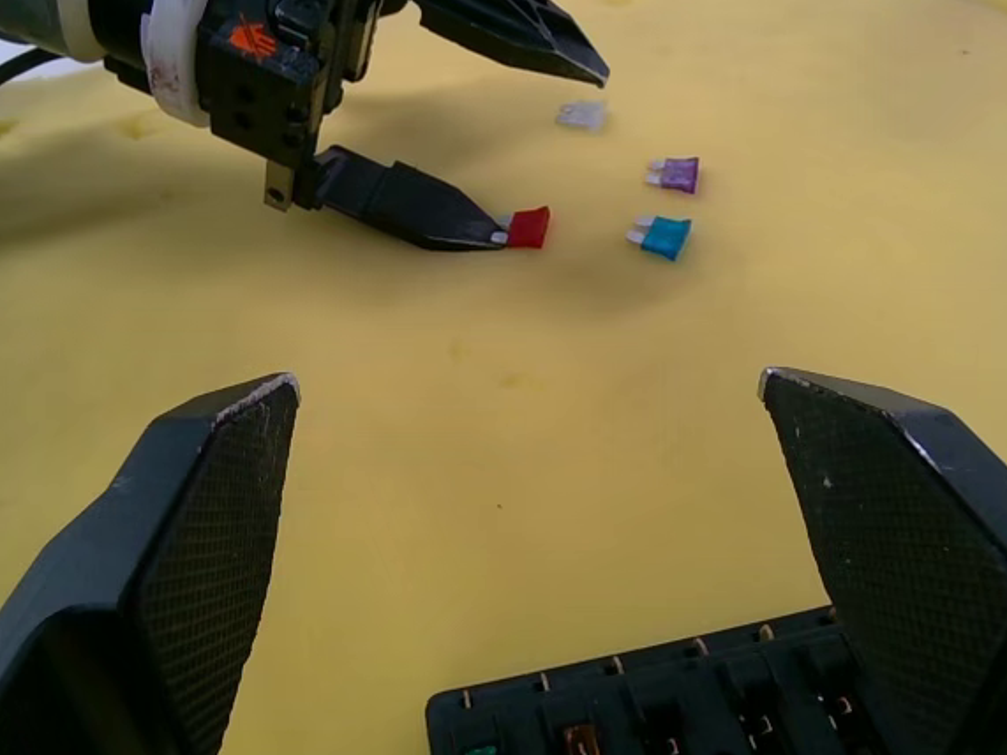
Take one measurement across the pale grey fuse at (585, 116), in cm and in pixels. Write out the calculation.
Real size ≈ 2.1 cm
Edge pixels: (556, 116), (605, 116)
Apparent size = 605 - 556 = 49 px
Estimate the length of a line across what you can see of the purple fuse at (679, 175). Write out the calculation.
Real size ≈ 1.8 cm
Edge pixels: (648, 175), (697, 175)
Apparent size = 697 - 648 = 49 px
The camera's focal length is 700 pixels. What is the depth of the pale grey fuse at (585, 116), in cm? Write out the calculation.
Depth = focal length * real size / apparent size = 700 * 2.1 / 49 = 30.0 cm
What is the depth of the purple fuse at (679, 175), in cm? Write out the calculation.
Depth = focal length * real size / apparent size = 700 * 1.8 / 49 = 25.7 cm
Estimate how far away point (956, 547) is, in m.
0.065
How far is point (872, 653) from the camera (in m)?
0.079
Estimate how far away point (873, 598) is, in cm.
7.8
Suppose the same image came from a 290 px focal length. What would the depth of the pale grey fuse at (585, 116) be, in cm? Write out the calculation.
Depth = focal length * real size / apparent size = 290 * 2.1 / 49 = 12.4 cm
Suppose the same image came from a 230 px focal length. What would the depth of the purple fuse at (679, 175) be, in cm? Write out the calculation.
Depth = focal length * real size / apparent size = 230 * 1.8 / 49 = 8.4 cm
